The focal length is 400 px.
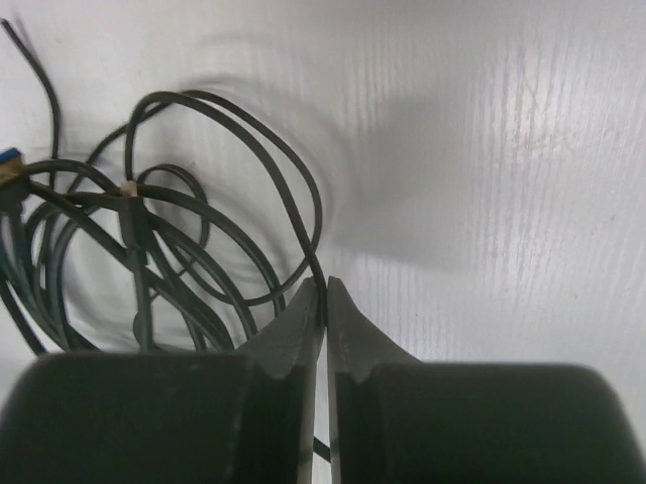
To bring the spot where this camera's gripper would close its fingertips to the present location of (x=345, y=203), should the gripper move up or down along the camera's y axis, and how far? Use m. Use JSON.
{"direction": "up", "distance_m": 0.033}

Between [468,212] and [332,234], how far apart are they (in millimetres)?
58

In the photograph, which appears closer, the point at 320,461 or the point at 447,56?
the point at 447,56

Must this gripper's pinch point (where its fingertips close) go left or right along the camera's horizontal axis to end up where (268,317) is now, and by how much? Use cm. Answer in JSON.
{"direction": "left", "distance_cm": 2.8}

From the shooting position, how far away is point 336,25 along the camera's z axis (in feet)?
0.49

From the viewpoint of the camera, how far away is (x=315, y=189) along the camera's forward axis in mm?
168

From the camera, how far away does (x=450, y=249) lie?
0.17 metres

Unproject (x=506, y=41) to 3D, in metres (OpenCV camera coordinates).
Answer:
(0.062, -0.068, 0.137)

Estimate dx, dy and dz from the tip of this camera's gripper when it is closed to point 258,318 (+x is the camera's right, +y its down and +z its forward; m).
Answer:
(-0.034, 0.023, 0.054)

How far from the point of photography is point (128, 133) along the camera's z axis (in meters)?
0.18

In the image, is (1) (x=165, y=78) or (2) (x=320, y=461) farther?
(2) (x=320, y=461)

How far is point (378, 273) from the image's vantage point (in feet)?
0.59

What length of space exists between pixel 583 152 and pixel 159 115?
0.17m

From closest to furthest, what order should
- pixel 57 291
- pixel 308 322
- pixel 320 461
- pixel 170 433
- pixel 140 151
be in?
pixel 170 433, pixel 308 322, pixel 140 151, pixel 57 291, pixel 320 461

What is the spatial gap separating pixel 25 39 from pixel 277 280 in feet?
0.52

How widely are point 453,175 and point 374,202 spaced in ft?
0.11

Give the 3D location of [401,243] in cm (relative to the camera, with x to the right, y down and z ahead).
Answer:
(3.2, 0.2, 17.1)

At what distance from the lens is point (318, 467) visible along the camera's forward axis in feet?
0.78

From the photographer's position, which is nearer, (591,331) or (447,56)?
(447,56)

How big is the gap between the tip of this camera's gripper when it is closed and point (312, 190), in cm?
4.3

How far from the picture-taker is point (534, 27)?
5.29 inches

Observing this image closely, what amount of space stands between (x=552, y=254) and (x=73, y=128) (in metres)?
0.22

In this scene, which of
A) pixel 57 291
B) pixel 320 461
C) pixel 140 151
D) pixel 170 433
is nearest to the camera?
pixel 170 433

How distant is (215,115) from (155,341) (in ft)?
0.46

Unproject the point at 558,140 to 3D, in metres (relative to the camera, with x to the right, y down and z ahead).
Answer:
(0.084, -0.036, 0.144)

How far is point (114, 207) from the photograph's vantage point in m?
0.17

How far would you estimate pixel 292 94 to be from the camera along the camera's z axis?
0.526 feet
